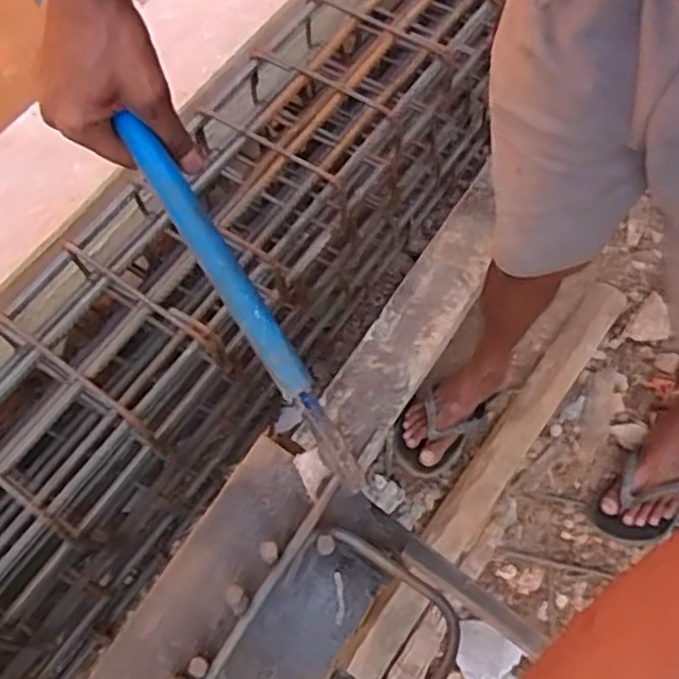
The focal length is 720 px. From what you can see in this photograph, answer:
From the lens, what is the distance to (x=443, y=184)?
4.628 ft

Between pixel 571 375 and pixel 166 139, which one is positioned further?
pixel 571 375

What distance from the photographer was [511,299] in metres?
0.979

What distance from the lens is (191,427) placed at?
0.988 meters

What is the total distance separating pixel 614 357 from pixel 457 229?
37.8 centimetres

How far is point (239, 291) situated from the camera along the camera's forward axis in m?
0.458

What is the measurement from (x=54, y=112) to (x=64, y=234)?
1.654 ft

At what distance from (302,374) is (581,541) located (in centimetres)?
93.9

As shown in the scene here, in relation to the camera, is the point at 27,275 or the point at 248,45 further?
the point at 248,45

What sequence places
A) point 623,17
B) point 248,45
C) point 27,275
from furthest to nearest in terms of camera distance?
point 248,45 → point 27,275 → point 623,17

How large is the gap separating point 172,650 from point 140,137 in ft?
1.064

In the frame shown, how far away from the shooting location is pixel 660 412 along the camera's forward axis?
1.288 m

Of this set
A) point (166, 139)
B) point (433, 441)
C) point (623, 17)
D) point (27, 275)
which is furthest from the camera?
point (433, 441)

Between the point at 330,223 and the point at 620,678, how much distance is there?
782 mm

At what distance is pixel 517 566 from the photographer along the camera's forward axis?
1192 millimetres

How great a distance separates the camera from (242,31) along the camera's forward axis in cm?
108.2

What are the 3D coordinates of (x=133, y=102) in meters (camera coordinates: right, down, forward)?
(-0.134, -0.154, 0.469)

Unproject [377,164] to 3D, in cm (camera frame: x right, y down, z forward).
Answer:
(5.4, -24.5, 100.7)

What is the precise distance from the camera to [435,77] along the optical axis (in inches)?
40.87

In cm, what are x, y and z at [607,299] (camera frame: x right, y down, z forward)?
(51.3, -7.7, 137.8)

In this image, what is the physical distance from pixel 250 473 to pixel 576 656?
25.0 centimetres

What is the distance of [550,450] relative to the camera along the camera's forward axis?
1.262 meters
